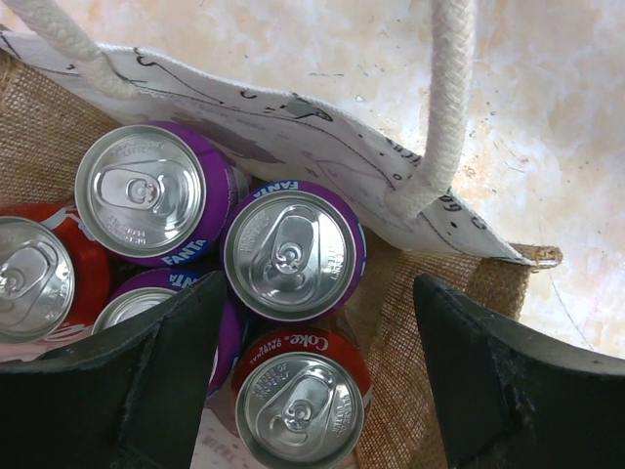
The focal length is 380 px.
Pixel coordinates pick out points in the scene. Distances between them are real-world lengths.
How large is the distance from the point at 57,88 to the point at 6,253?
2.86 inches

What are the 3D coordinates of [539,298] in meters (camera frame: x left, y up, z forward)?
(-0.159, -0.045, 0.271)

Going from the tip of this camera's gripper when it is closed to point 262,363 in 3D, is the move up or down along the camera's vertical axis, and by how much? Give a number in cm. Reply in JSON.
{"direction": "down", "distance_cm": 3.4}

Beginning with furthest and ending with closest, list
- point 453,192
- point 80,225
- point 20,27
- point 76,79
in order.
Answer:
point 20,27 → point 80,225 → point 76,79 → point 453,192

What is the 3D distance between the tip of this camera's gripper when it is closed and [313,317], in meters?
0.018

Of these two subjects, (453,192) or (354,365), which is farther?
(354,365)

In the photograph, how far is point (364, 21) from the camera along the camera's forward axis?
26.2cm

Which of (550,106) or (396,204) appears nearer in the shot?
(396,204)

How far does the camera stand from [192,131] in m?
0.164

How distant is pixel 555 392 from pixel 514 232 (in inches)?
9.19

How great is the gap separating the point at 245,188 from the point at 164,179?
60 mm

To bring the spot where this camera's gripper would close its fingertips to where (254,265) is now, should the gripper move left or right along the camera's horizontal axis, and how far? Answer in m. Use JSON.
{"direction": "left", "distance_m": 0.027}

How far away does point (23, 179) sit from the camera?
17.0cm

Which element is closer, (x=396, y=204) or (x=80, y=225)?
(x=396, y=204)

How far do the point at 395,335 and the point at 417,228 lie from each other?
0.069 m

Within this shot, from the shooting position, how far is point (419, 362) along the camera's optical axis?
16.9 centimetres

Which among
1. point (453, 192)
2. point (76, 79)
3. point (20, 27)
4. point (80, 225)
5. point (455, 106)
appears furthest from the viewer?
point (20, 27)

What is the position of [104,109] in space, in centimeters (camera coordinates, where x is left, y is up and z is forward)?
(10.4, 6.1, 18.4)

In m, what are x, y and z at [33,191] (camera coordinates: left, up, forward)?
(0.135, 0.020, 0.179)

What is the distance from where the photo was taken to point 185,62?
0.863ft

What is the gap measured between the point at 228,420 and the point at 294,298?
0.274ft

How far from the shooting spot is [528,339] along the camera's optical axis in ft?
0.279

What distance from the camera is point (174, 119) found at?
16.6cm

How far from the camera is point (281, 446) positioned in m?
0.159

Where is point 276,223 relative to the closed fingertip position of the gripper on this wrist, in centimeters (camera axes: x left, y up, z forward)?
(1.8, 2.4, 0.8)

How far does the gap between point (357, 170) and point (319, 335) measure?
7.3 cm

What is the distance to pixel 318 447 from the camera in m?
0.159
